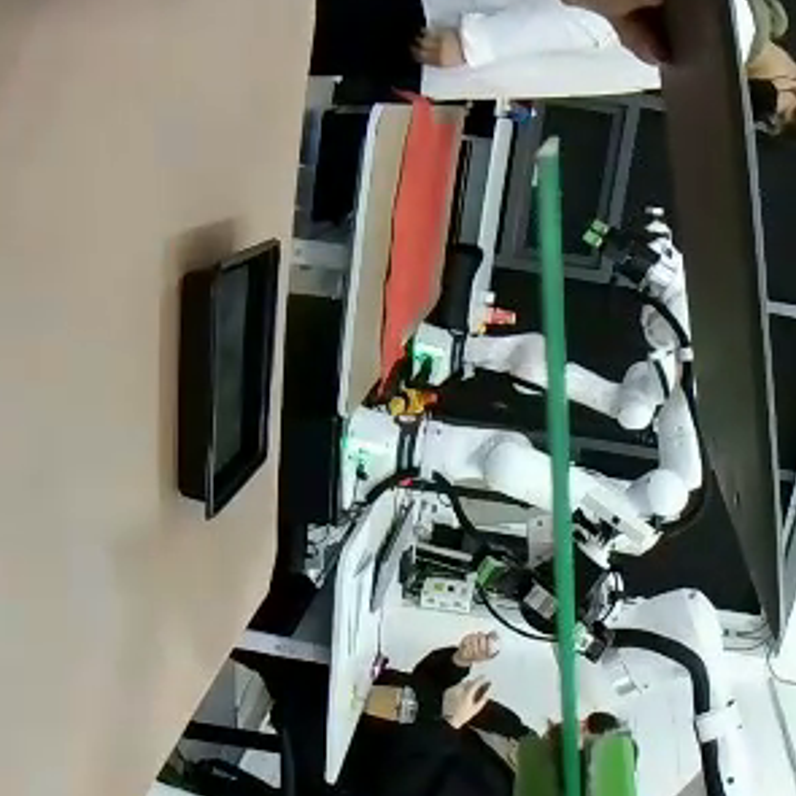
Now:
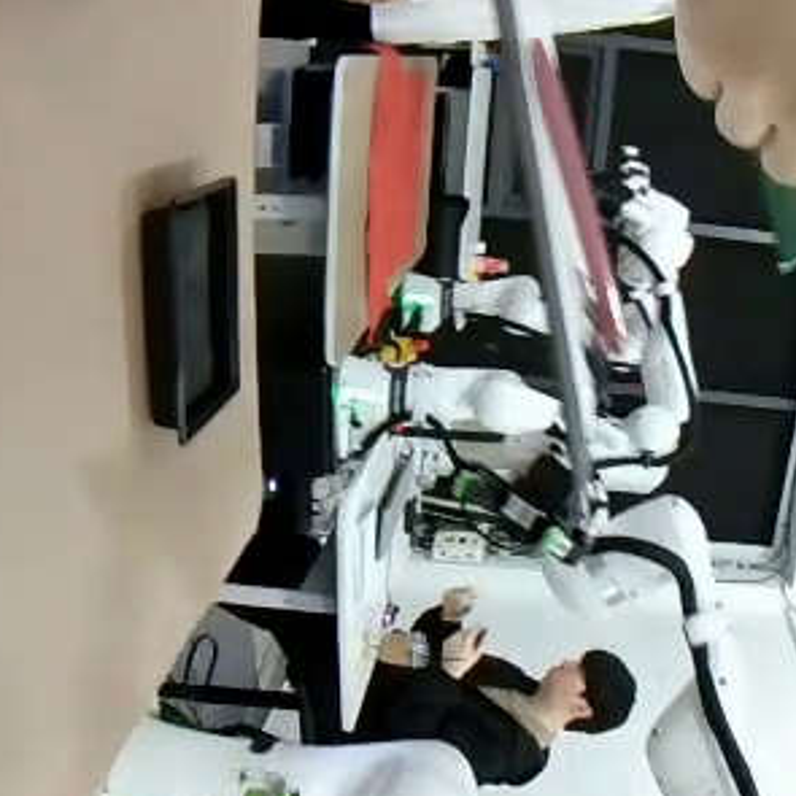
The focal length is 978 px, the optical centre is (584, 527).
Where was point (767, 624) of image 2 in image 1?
[752, 694]
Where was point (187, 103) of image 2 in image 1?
[236, 160]
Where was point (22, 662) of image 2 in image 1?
[39, 742]
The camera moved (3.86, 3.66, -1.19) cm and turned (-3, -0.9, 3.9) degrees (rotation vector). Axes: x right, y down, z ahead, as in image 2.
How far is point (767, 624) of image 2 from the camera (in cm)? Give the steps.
In image 1: (752, 694)
Lens distortion: small
Without the rotation = (752, 694) rotated by (3, 0.9, -3.9) degrees = (776, 630)
Parallax in x = 776 - 767 = 9 px, too small to triangulate
Depth ≈ 527.1 cm
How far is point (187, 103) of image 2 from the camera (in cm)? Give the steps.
In image 1: (236, 160)
Lens distortion: too large to triangulate
Depth ≈ 65.8 cm
